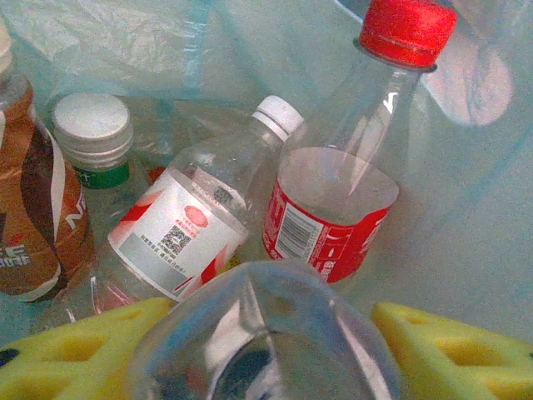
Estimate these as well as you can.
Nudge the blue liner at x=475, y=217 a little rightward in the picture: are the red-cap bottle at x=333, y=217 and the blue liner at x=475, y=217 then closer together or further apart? further apart
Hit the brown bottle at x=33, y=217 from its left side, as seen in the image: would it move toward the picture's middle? yes
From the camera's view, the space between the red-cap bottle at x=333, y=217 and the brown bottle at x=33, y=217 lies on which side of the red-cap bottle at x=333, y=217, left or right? left
